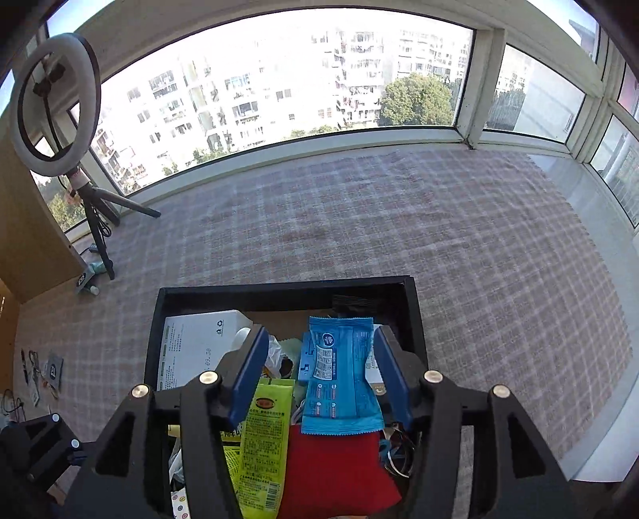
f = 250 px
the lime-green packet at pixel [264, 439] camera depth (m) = 0.159
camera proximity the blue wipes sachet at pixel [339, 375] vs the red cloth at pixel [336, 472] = red cloth
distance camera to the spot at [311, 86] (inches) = 14.6
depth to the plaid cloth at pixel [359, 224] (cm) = 36.7
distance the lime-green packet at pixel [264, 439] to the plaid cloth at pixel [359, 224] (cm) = 30.9
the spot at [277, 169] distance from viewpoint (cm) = 45.0
